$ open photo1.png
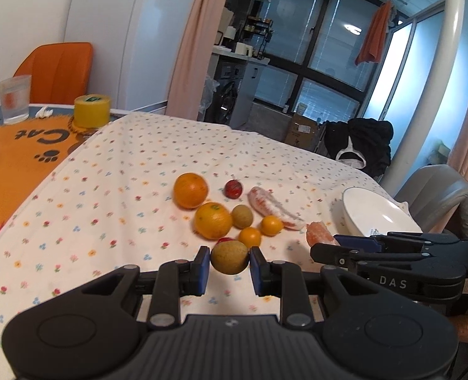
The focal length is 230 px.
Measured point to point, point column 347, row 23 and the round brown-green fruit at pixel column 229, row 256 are 3015mm apart.
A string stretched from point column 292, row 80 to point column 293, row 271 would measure 2891mm.
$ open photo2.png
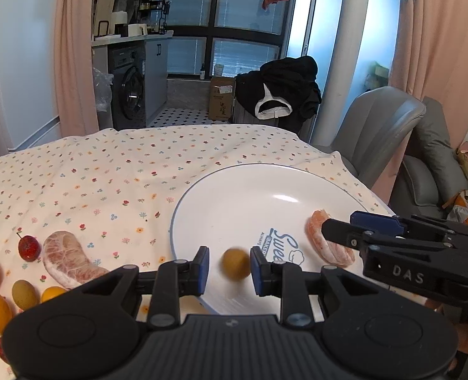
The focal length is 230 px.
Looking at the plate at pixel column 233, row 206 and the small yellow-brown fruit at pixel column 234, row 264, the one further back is the plate.
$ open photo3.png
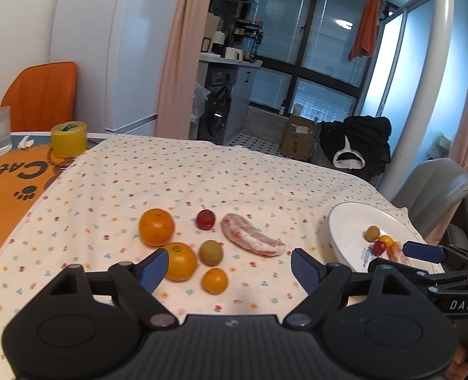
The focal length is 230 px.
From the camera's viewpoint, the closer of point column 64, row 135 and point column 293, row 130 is point column 64, row 135.
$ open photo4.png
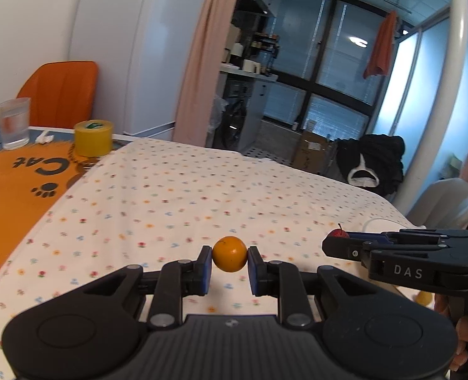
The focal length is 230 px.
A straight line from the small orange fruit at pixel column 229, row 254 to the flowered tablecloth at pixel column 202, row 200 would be 197mm long.
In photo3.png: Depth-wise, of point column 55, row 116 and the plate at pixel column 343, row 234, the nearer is the plate at pixel column 343, row 234.
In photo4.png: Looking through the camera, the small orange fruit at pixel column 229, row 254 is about 140mm away.
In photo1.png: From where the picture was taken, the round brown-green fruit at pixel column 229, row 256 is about 145mm away.
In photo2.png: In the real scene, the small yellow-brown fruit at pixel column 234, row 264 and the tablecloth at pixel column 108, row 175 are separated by 226mm, point to point.
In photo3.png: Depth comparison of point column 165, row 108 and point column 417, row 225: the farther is point column 165, row 108.
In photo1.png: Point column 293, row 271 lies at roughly 93mm from the camera.
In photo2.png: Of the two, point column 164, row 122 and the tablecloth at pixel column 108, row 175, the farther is point column 164, row 122.
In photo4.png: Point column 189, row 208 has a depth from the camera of 308mm.
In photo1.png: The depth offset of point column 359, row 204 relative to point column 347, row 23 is -1597mm.
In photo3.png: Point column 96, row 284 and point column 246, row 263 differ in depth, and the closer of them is point column 96, row 284.
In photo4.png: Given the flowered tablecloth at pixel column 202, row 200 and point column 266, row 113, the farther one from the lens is point column 266, row 113.
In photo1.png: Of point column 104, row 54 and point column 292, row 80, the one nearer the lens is point column 104, row 54.
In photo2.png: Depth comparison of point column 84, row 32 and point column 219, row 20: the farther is point column 219, row 20.
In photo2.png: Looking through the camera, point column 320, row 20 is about 1246mm away.
